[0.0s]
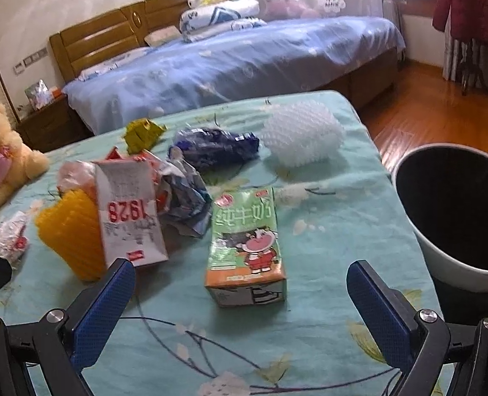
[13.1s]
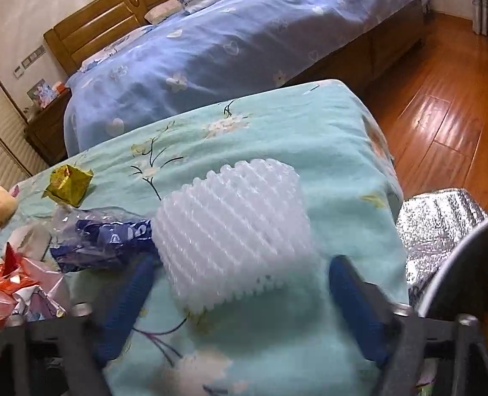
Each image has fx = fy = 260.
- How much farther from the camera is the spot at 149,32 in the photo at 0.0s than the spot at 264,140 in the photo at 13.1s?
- 1.795 metres
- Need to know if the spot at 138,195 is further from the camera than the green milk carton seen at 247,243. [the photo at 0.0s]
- yes
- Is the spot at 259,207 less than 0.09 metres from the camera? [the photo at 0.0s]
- no
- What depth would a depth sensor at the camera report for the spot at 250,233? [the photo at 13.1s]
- ~0.101 metres
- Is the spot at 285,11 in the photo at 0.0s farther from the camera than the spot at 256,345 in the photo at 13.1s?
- yes
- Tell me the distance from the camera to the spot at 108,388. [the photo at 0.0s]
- ~0.121 metres
